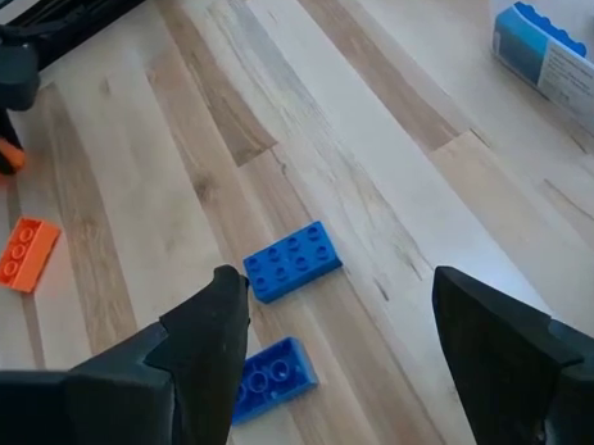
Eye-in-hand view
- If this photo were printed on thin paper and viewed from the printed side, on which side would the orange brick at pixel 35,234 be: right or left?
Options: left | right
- left
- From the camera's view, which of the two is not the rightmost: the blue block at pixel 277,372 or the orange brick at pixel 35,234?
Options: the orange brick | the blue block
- the orange brick
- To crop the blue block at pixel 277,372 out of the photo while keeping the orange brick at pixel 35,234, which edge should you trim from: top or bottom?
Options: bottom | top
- bottom
